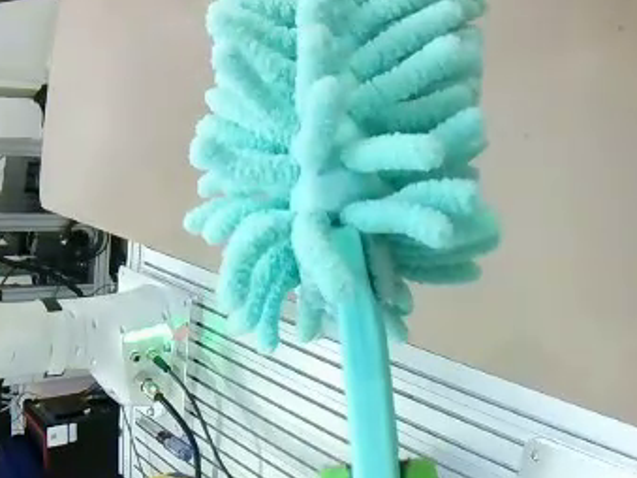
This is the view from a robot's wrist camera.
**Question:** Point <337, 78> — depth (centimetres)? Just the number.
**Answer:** 13.2

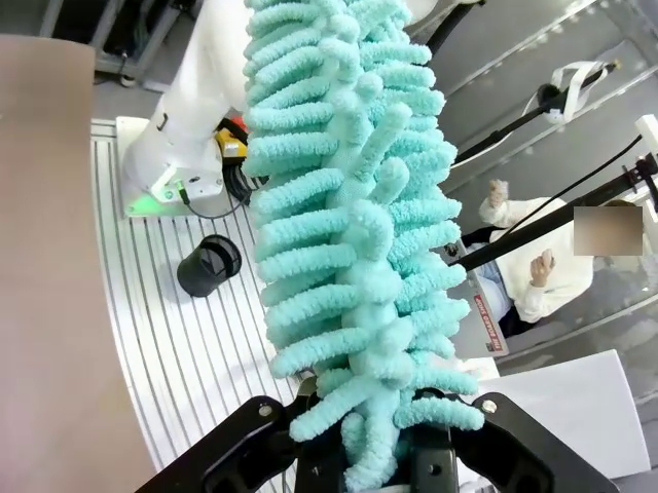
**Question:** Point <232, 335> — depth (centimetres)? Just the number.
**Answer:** 54.6

